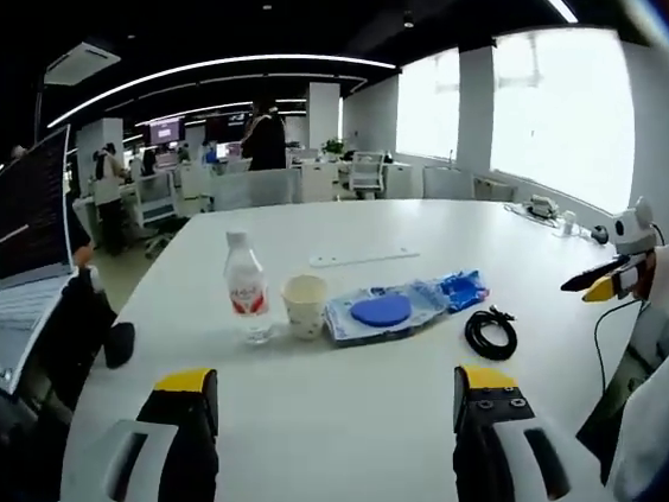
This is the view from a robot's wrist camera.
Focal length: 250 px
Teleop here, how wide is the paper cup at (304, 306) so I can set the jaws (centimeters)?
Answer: I'd say 5.5 cm.
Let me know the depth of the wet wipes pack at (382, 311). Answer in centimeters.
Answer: About 41.9 cm.
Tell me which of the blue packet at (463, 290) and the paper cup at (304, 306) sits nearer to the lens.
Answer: It's the paper cup.
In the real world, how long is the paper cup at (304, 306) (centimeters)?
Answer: Roughly 9.7 cm at its longest.
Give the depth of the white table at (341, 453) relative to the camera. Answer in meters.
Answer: Approximately 0.209 m.
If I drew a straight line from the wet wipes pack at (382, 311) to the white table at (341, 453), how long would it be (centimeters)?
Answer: That's roughly 25.3 cm.
